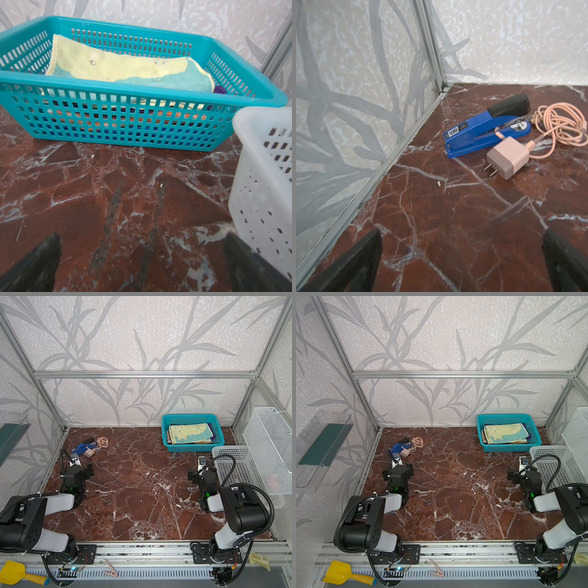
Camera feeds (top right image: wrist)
Measured at the fingertips, my distance to the pink charger at <507, 157> is 0.147 m.
Judging by eye, the blue stapler at <482, 131> is 0.261 m from the camera.
